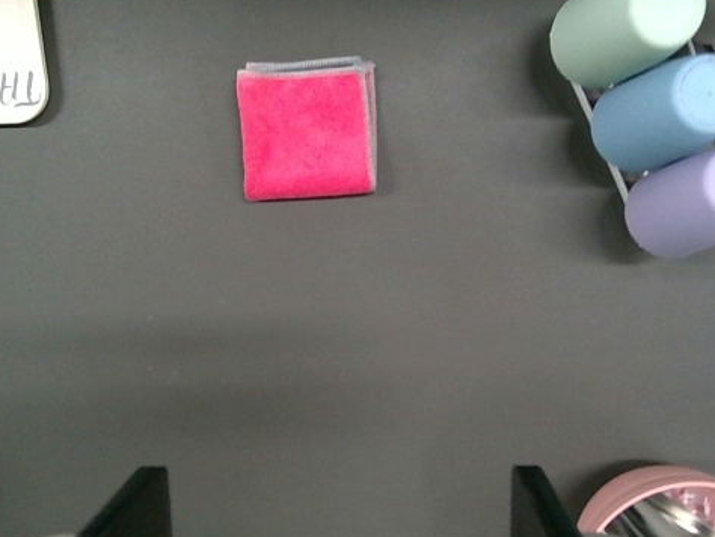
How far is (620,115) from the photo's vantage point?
0.432m

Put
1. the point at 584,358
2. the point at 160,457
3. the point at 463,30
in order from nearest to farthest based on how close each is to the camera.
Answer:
the point at 463,30 < the point at 584,358 < the point at 160,457

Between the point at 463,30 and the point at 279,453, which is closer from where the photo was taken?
the point at 463,30

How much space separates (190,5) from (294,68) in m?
0.111

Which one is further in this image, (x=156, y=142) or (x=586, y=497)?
(x=586, y=497)

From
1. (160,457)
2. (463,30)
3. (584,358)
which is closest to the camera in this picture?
(463,30)

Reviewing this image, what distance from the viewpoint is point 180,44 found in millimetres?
538

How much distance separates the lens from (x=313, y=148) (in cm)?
52.9

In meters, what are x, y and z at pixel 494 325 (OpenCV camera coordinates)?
(0.134, 0.056, 0.570)

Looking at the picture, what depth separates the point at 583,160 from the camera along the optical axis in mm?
540

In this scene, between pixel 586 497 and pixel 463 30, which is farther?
pixel 586 497

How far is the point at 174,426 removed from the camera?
1.976 feet

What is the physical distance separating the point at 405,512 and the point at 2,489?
0.433 meters

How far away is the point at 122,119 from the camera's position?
1.809ft

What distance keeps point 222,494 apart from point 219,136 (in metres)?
0.368

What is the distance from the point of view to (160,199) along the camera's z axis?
562 millimetres

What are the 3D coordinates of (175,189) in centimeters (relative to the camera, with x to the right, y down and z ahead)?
(-17.3, -7.5, 56.0)

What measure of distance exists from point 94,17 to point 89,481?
46.6 cm

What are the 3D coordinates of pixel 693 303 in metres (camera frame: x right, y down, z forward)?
(0.327, 0.035, 0.559)

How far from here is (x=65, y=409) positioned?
0.605 meters

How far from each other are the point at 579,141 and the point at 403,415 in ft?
1.036

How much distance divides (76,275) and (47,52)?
0.688 ft

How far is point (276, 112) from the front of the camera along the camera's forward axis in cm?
52.5
